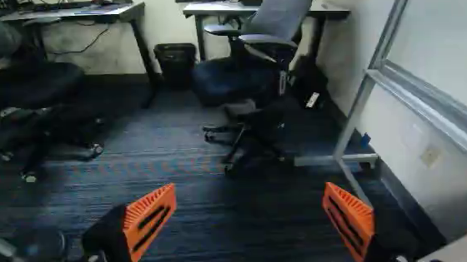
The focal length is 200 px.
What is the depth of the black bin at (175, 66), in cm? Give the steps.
Real size ≈ 43.2 cm
Edges: (175, 43), (175, 89)
Size in pixels = 89 - 43 = 46 px
Depth = focal length × real size / size in pixels = 200 × 43.2 / 46 = 187.8 cm
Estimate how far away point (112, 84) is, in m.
2.148
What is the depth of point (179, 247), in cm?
93.5
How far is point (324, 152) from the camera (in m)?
1.416
